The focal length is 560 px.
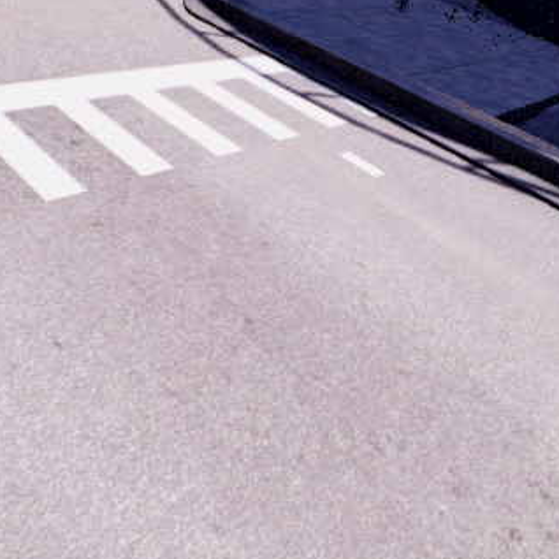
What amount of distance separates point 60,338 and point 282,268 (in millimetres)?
1351

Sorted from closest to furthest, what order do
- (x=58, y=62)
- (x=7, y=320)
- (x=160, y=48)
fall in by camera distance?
(x=7, y=320), (x=58, y=62), (x=160, y=48)

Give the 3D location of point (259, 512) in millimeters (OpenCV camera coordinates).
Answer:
(-62, 947, 2523)

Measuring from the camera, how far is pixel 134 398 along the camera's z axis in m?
2.89

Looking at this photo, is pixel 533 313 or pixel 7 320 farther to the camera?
pixel 533 313

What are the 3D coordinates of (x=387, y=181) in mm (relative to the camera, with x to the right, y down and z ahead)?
(980, -887, 4891)

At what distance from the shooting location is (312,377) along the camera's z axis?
3.10 meters

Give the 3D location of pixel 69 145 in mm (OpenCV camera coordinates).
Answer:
(-1630, -1093, 4615)

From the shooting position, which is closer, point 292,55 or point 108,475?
point 108,475

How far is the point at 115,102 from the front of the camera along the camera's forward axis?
5322mm

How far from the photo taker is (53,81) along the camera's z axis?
5.48 metres

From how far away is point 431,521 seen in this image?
8.39ft

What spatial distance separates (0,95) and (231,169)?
217 cm

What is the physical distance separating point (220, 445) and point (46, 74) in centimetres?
441

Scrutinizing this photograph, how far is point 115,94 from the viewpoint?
5.47 metres

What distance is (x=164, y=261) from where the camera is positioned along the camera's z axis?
3.68 m

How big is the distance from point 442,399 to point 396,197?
2.11 m

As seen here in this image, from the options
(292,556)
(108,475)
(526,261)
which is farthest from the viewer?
(526,261)

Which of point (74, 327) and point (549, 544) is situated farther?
point (74, 327)

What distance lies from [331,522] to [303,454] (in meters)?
0.33

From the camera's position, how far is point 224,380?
9.91 feet

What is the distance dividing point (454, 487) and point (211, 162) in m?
3.13

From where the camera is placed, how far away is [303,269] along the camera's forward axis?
3784mm
